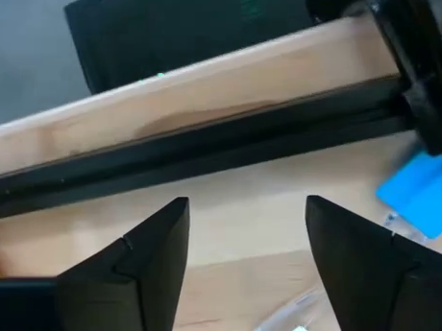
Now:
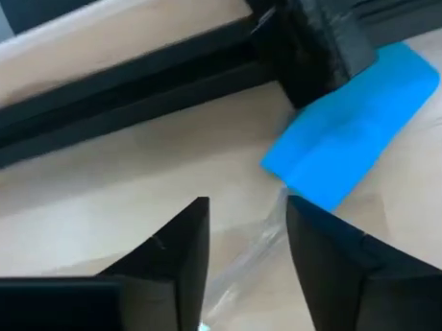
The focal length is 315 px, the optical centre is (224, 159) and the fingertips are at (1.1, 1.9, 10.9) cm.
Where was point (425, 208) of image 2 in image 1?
out of view
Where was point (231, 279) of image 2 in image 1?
[322, 298]
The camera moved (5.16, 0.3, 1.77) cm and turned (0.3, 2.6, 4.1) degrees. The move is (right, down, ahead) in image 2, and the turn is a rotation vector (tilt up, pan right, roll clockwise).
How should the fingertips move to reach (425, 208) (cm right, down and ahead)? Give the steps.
Same point in image 1: out of view, so can't triangulate
Depth ≈ 11.9 cm
Right of the camera = (x − centre x) × depth ÷ focal length = (425 − 224) × 11.9 ÷ 315 = 7.6 cm
Down from the camera = (y − centre y) × depth ÷ focal length = (208 − 159) × 11.9 ÷ 315 = 1.9 cm
Offset = (right, down, depth) − fingertips = (7.6, 1.9, 11.9) − (1.1, 1.9, 10.9) = (6.5, 0.0, 1.0) cm
Is that point where the fingertips would close? no
